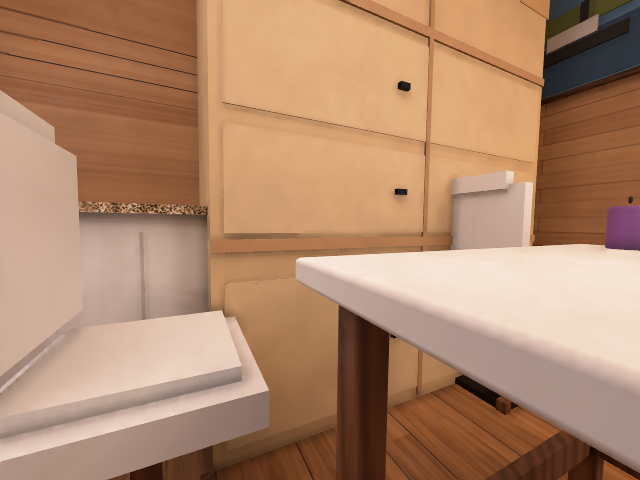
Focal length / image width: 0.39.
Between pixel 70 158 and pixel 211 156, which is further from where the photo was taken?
pixel 211 156

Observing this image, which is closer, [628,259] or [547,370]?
[547,370]

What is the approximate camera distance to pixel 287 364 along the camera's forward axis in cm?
96.0

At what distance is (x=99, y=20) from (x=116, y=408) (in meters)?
2.058

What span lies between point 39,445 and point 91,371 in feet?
0.449

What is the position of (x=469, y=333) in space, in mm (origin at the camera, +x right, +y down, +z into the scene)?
(89, 56, 160)

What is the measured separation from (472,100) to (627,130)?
122.6 centimetres

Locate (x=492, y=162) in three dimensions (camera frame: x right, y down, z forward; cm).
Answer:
(90.4, -40.6, 140.2)

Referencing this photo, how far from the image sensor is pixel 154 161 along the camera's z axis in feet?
5.431

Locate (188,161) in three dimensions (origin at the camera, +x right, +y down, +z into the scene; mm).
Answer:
(-853, -509, 1736)

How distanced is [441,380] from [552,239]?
1.509 meters

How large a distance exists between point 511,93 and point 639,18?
3.288ft

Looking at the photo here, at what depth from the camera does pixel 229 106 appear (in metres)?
0.829

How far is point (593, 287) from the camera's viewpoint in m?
0.241

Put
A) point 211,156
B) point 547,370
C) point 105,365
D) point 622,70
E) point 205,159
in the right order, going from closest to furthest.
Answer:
point 547,370
point 105,365
point 211,156
point 205,159
point 622,70

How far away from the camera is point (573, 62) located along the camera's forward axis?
6.027ft

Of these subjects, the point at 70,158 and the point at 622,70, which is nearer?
the point at 70,158

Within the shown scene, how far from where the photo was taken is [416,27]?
1116 millimetres

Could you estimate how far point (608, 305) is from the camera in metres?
0.186

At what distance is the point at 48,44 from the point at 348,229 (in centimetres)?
188.0

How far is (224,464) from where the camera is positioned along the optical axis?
0.890 meters

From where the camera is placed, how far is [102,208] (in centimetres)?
79.6

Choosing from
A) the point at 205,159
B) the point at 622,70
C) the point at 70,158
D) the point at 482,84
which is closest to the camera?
the point at 70,158
